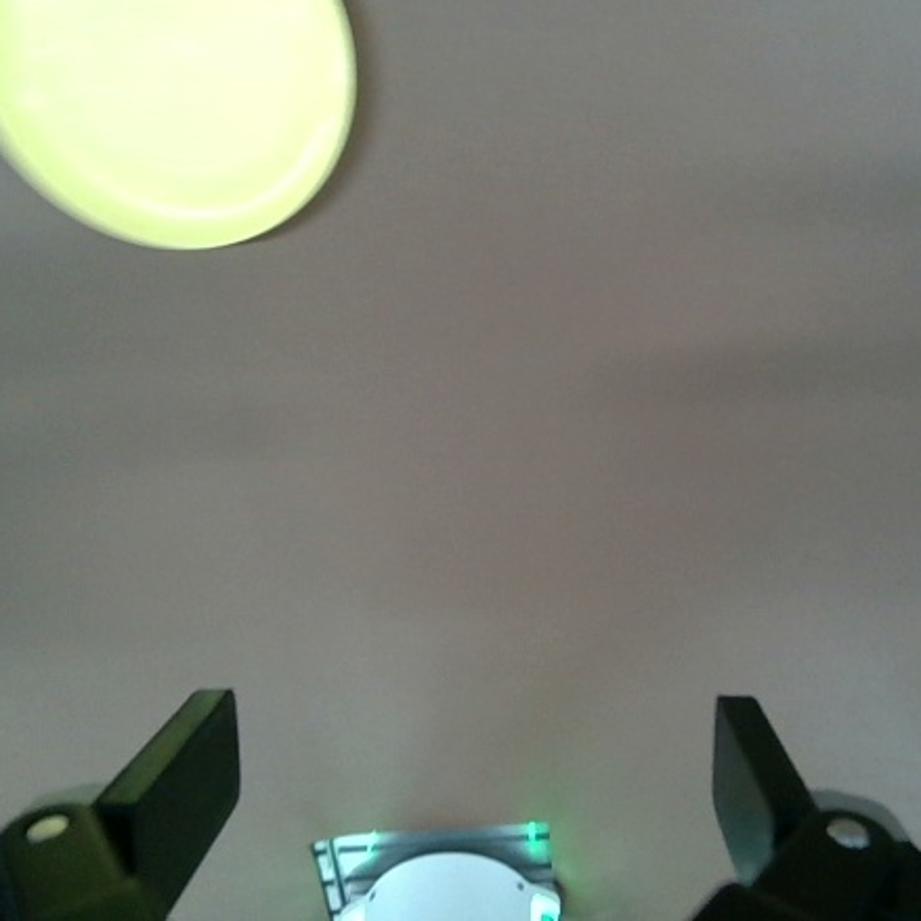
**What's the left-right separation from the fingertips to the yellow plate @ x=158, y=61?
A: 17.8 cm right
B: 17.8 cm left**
B

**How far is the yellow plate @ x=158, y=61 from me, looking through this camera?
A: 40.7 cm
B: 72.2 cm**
A

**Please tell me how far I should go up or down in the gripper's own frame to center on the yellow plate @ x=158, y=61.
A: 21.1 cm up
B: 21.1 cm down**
A

